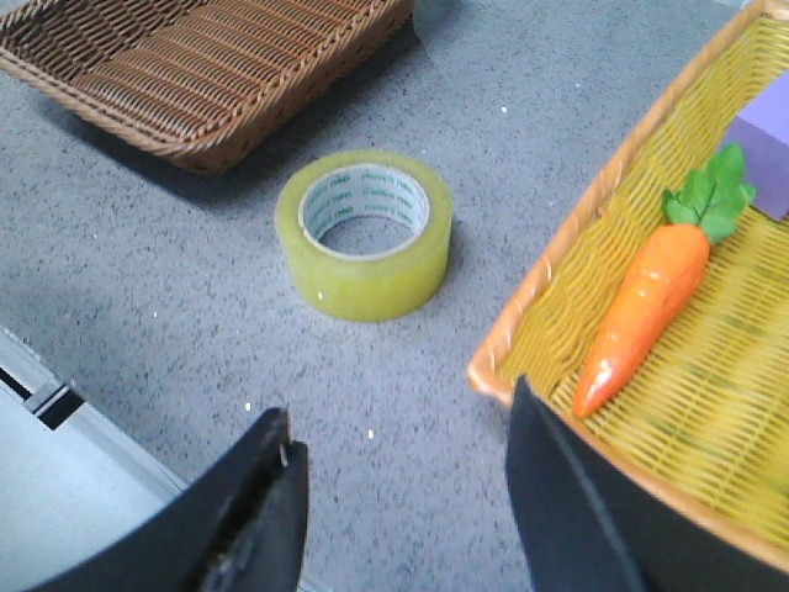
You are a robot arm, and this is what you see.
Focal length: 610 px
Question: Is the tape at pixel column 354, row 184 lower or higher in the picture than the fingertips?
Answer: Higher

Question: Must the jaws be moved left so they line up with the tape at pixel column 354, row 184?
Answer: Yes

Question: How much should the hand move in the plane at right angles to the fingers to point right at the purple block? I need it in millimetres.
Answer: right by 221 and up by 27

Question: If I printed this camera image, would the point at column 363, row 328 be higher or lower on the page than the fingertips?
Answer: Higher

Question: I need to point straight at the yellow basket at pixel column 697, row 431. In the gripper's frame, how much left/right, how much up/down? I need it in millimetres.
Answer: right by 161 and down by 120

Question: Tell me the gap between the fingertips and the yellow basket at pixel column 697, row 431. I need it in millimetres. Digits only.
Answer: 272

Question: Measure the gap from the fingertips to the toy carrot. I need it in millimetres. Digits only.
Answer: 279

